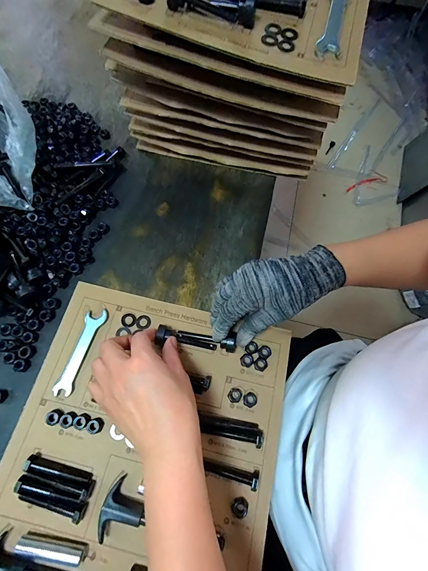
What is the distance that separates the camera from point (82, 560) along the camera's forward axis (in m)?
0.28

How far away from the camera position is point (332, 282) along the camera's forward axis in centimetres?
30.2

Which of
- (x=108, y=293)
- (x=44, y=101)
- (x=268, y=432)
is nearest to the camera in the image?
(x=268, y=432)

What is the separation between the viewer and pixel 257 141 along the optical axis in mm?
405

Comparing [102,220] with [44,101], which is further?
[44,101]

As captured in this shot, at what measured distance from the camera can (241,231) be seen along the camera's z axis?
1.401 ft

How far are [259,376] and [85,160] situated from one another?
1.408ft

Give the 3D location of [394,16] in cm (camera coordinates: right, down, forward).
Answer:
(113.0, -168.4, 171.6)

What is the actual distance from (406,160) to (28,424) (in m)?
1.86

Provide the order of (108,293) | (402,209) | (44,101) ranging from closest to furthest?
(108,293), (44,101), (402,209)

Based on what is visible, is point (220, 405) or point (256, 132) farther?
point (256, 132)

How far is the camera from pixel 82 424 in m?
0.32

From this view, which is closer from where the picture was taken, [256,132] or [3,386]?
[3,386]

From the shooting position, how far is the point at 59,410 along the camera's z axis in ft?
1.07

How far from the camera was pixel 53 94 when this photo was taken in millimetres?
511

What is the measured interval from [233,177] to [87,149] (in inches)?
9.76

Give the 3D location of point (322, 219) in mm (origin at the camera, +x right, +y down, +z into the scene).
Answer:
(517, -315, 1304)

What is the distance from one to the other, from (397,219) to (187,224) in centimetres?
132.8

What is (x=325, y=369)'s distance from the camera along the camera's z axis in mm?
383

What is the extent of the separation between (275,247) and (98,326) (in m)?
0.99

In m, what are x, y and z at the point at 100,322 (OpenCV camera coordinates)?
(-0.151, 0.049, 0.365)

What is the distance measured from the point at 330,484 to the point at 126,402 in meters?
0.20

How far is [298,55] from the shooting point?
0.30 m
